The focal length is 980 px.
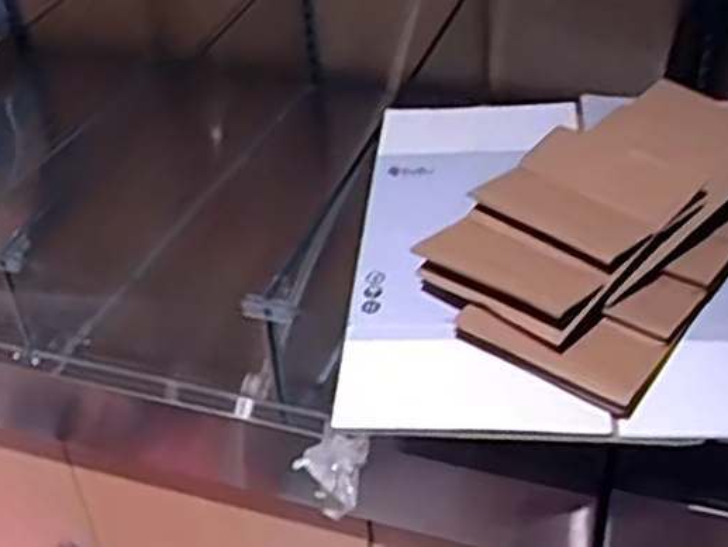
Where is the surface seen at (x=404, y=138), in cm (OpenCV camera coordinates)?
(4.3, -14.2, 103.1)

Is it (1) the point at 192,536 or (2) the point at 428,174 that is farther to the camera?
(1) the point at 192,536

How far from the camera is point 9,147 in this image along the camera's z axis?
2.07 m

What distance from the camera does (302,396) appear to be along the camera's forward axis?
1037 millimetres

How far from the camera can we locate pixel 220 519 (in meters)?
1.13

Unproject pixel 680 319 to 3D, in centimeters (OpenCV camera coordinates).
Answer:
(25.1, 3.6, 77.3)

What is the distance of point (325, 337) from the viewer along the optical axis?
38.95 inches

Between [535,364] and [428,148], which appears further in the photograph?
[428,148]

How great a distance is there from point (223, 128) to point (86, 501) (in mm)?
1059

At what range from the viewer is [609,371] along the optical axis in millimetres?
726

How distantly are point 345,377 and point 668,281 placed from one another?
272mm

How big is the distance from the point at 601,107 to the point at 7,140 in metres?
1.46

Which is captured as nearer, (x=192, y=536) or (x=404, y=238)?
(x=404, y=238)

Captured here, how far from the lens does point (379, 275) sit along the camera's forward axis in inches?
34.20

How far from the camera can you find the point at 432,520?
89.5 cm

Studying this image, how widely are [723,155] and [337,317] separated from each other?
1.283 feet

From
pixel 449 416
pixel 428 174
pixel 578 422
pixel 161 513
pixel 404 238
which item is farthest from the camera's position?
pixel 161 513

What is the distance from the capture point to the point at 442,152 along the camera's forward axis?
3.266ft

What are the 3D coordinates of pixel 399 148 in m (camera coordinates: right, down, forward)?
(0.037, -0.130, 1.022)

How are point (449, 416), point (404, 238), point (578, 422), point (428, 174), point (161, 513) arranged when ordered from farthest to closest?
1. point (161, 513)
2. point (428, 174)
3. point (404, 238)
4. point (449, 416)
5. point (578, 422)

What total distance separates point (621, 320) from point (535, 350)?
0.240 ft

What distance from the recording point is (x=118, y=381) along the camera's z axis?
0.99m

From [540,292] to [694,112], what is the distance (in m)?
0.28
